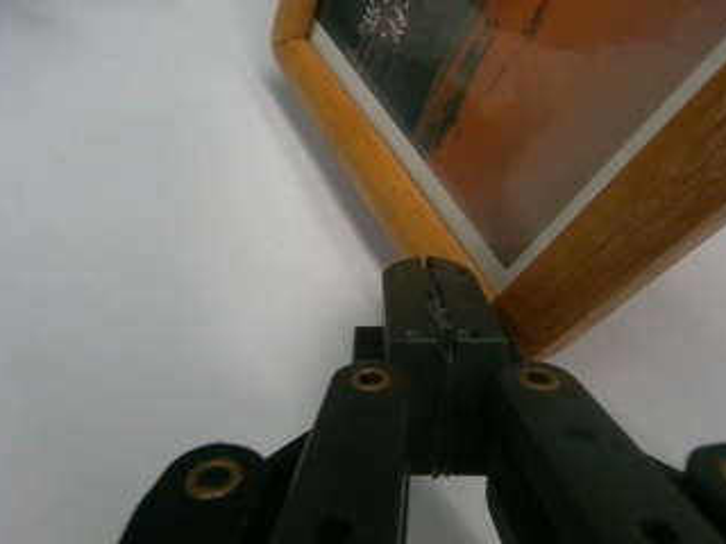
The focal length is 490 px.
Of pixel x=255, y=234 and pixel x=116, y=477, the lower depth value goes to pixel x=116, y=477.
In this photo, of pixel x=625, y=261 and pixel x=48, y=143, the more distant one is pixel x=48, y=143.
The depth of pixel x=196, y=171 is 14.1 centimetres.
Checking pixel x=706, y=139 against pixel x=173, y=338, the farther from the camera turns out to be pixel x=173, y=338.
